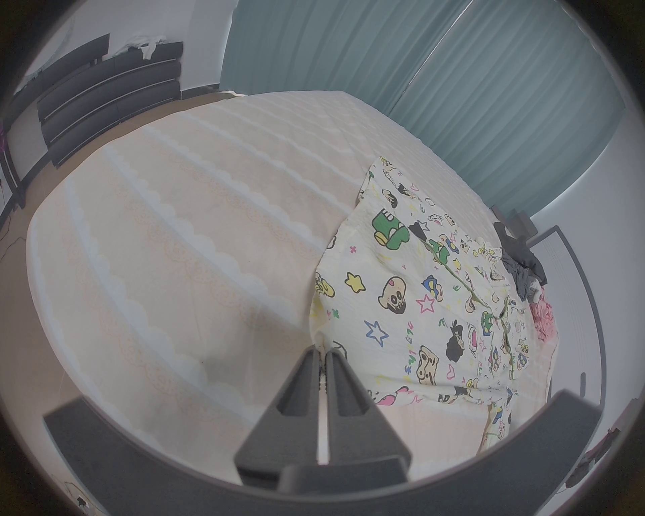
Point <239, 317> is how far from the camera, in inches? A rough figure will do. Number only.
5

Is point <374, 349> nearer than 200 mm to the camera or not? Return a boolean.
true

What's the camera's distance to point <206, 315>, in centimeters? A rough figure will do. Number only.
11

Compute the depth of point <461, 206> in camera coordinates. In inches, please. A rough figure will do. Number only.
21

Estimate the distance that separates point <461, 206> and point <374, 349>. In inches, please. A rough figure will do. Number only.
27

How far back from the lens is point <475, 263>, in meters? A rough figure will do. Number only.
0.32

